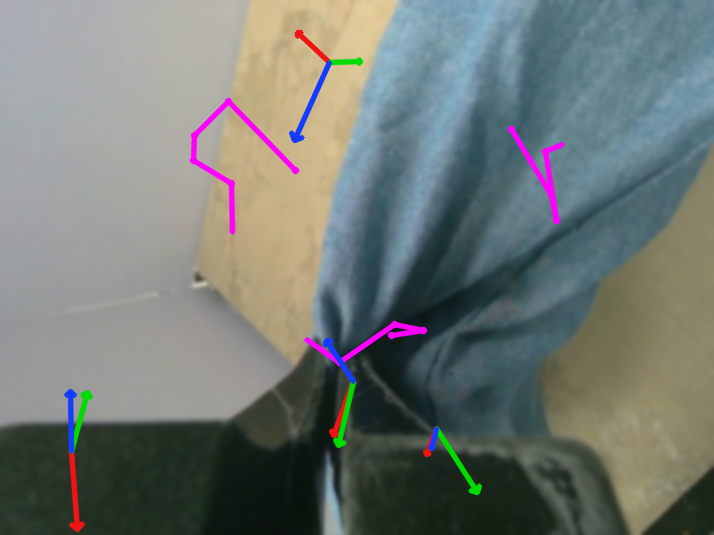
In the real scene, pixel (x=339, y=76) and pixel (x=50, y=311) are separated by 525 mm, point to point.
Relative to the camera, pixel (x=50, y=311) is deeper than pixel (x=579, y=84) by 460 mm.
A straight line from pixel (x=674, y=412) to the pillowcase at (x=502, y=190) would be 328 mm long.
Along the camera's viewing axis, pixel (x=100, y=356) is 596 mm out.
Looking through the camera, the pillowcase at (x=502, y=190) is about 156 mm away.
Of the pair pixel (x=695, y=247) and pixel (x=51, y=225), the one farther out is pixel (x=51, y=225).
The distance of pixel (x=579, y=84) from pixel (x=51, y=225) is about 633 mm.
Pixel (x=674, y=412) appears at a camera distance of 359 mm.
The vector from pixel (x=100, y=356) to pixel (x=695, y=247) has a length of 688 mm.
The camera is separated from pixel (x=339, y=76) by 512 mm.
